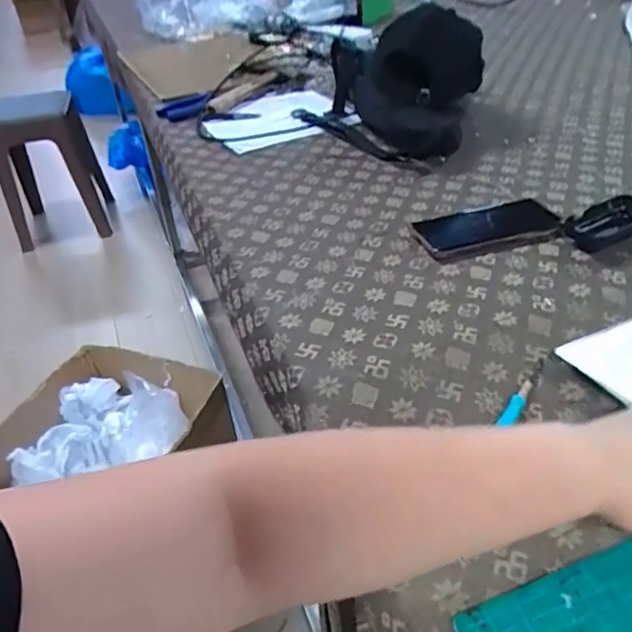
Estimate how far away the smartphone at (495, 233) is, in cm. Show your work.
Edge pixels: (419, 243), (558, 215)
Physical size across the line of sight ≈ 16.1 cm
Apparent size = √((558 − 419)² + (243 − 215)²) = 142 px
Focal length ≈ 580 px
Depth = focal length × physical size / apparent size = 580 × 16.1 / 142 = 65.8 cm
